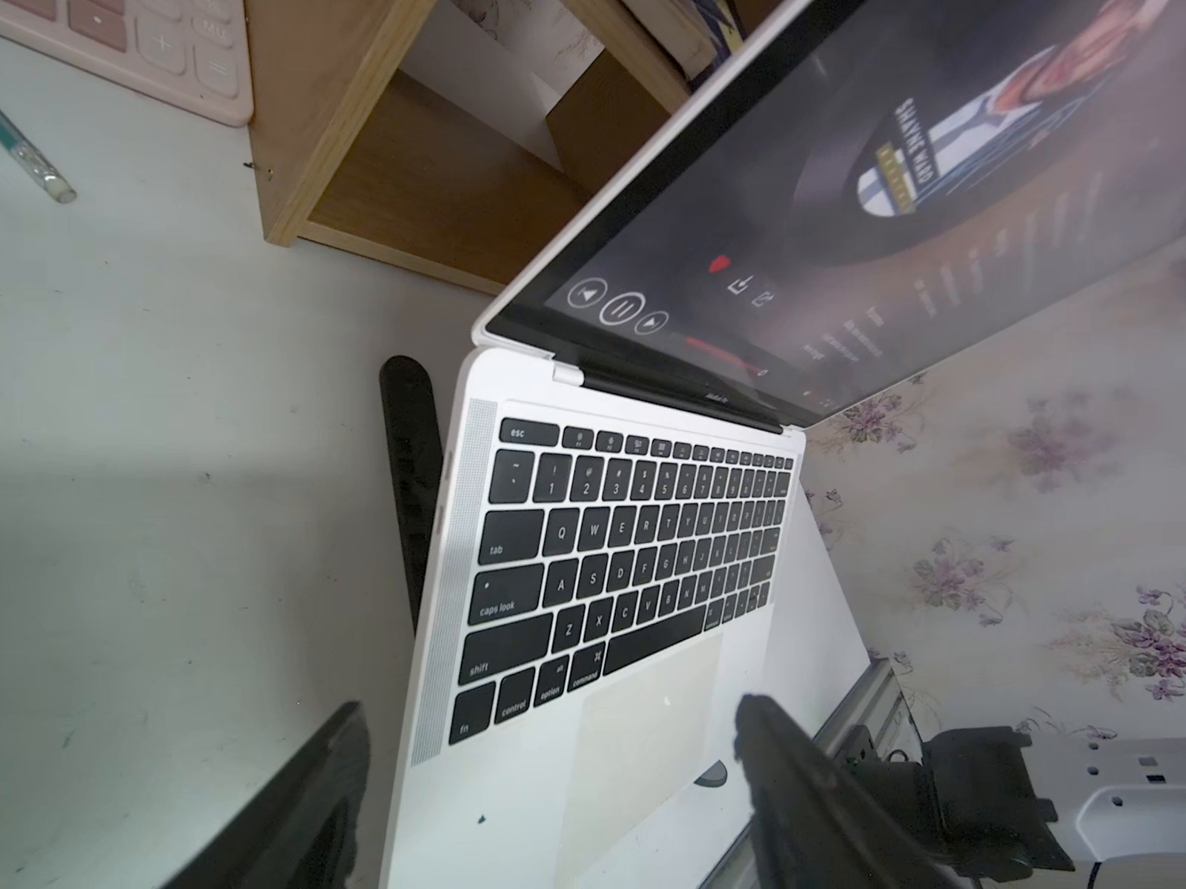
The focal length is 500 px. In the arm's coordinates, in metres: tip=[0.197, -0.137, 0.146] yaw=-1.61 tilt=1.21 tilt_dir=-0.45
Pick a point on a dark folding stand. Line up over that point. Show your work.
Dark folding stand: pixel (409, 478)
Spot straight below the gripper: (275, 744)
Gap right in the picture ~ 0.030 m
Gap up in the picture ~ 0.108 m
Picture right, in the arm's axes = (cos(yaw), sin(yaw)) = (cos(-1.61), sin(-1.61)) = (-0.039, -0.999)
Picture up, in the arm's axes = (-sin(yaw), cos(yaw)) = (0.999, -0.039)
Move = gap right * picture right + gap up * picture up = 0.030 * (-0.039, -0.999) + 0.108 * (0.999, -0.039) = (0.107, -0.034) m
Target = tip + move = (0.197, -0.137) + (0.107, -0.034) = (0.304, -0.171) m
Length of the move = sqrt(0.107**2 + (-0.034)**2) = 0.112 m
Already lined up (within 0.02 m)? 0.112 >= 0.02, so no
